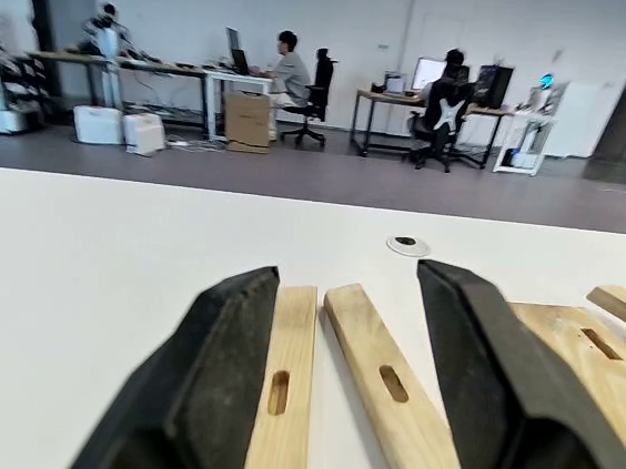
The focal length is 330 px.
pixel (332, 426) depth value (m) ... 0.20
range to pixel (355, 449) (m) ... 0.19
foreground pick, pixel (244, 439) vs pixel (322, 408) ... pixel (244, 439)
